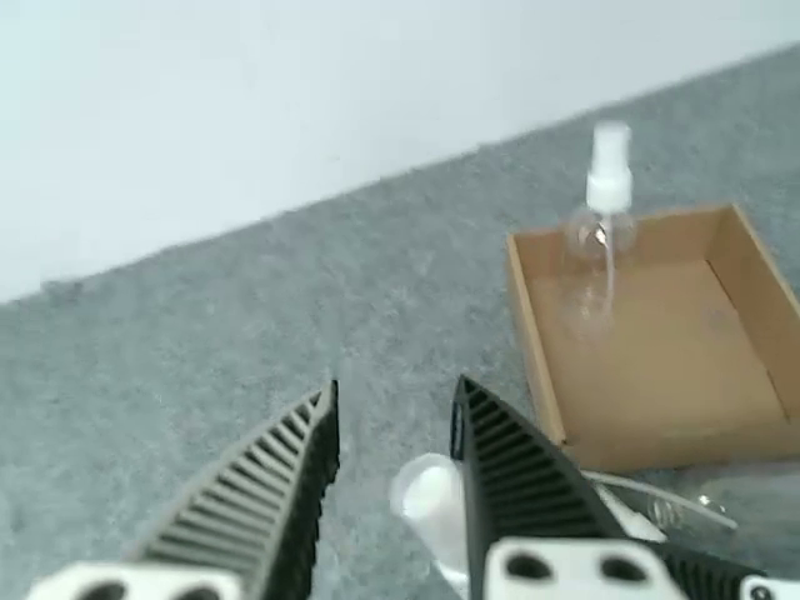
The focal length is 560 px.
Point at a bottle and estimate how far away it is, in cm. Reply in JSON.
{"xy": [601, 230], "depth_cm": 31.6}
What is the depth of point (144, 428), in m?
0.38
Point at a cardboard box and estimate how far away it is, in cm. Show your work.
Pixel: (690, 381)
Edge pixels: (643, 218), (676, 465)
Apparent span = √((676 − 643)² + (465 − 218)²) = 249 px
Actual span ≈ 16.1 cm
Distance from the camera = focal length × actual span / apparent span = 560 × 16.1 / 249 = 36.2 cm
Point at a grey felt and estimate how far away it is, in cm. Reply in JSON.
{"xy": [138, 369], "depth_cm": 40.9}
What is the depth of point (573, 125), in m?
0.50
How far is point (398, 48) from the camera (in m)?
0.42
